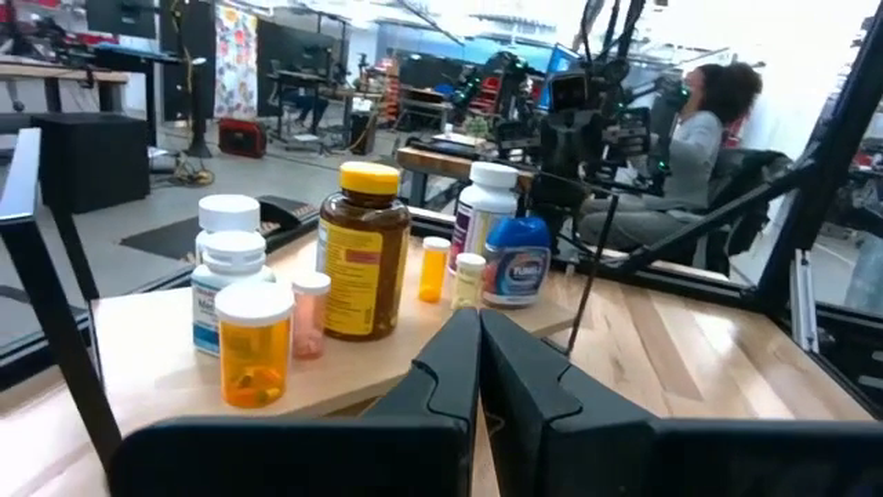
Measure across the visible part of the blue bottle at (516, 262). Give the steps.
Real size: about 9.3 cm
Opposite edges: (515, 307), (518, 219)
Size in pixels = sqrt((518 - 515)^2 + (307 - 219)^2) = 88 px
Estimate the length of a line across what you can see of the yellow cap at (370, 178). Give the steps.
Real size: about 4.3 cm
Opposite edges: (341, 178), (398, 178)
Size in pixels = 398 - 341 = 57 px
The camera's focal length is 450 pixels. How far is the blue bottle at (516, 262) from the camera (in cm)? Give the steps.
Distance = focal length * real size / size in pixels = 450 * 9.3 / 88 = 47.6 cm
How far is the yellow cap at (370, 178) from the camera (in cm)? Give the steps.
Distance = focal length * real size / size in pixels = 450 * 4.3 / 57 = 33.9 cm
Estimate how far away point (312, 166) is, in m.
4.849
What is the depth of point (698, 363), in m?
0.515
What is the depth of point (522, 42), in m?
4.630
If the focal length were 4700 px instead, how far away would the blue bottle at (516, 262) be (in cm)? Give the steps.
Distance = focal length * real size / size in pixels = 4700 * 9.3 / 88 = 496.7 cm
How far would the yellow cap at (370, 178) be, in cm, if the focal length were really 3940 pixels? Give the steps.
Distance = focal length * real size / size in pixels = 3940 * 4.3 / 57 = 297.2 cm
